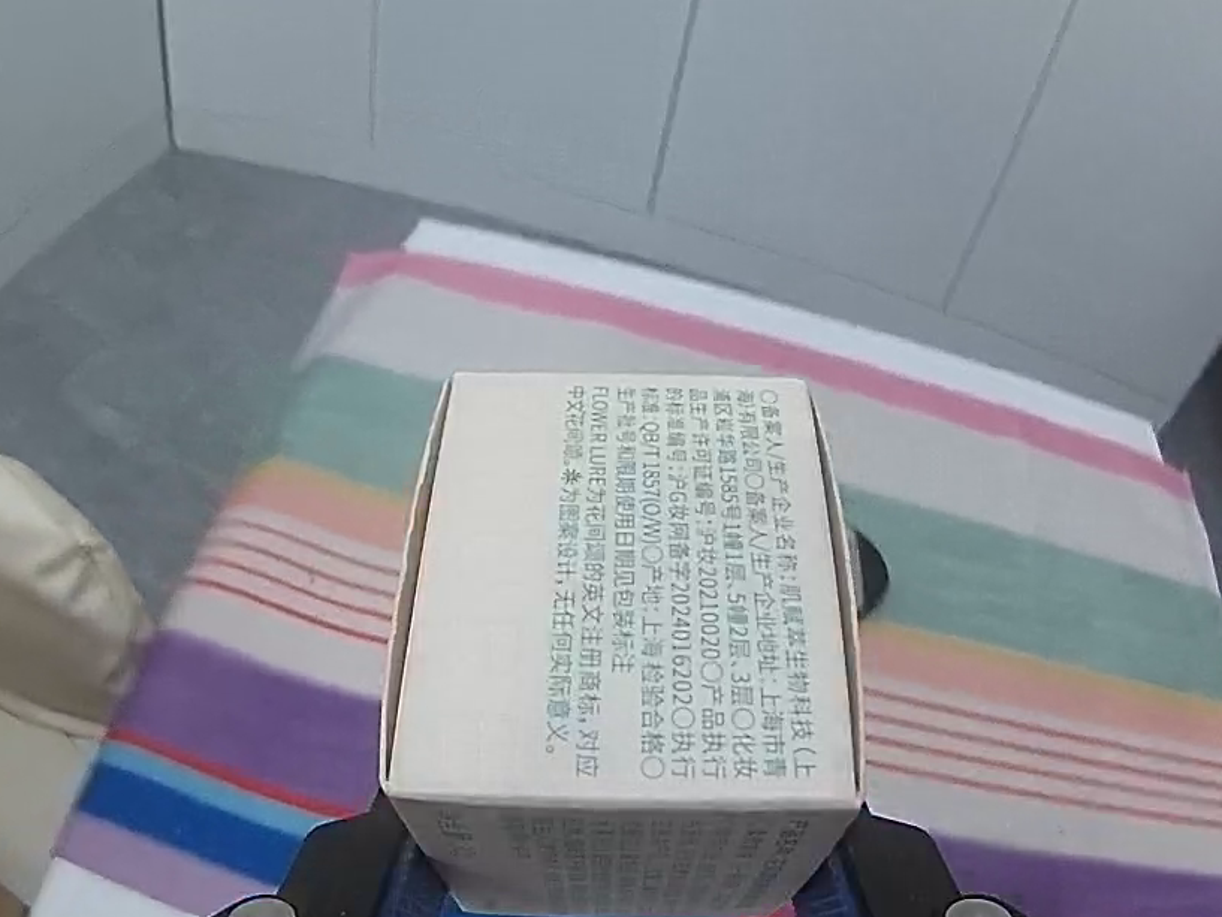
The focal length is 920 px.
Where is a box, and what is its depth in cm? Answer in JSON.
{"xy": [621, 667], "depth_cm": 8.6}
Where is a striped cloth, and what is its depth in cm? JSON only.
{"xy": [1053, 694], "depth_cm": 42.5}
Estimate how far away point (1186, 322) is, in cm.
118.7
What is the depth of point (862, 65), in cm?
108.4
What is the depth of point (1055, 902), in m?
0.349
